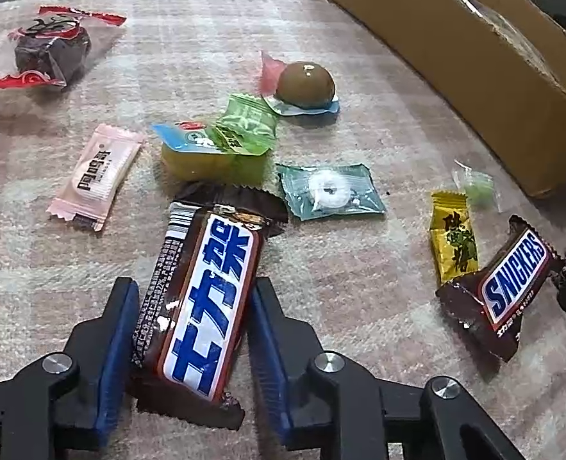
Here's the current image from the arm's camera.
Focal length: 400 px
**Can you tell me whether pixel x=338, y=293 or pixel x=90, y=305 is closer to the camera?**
pixel x=90, y=305

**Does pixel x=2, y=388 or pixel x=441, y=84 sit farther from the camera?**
pixel x=441, y=84

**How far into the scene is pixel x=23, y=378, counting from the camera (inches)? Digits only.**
2.5

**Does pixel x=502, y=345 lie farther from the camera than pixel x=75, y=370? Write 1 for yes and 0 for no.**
1

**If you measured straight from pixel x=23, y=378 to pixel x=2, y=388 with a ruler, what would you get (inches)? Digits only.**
0.4

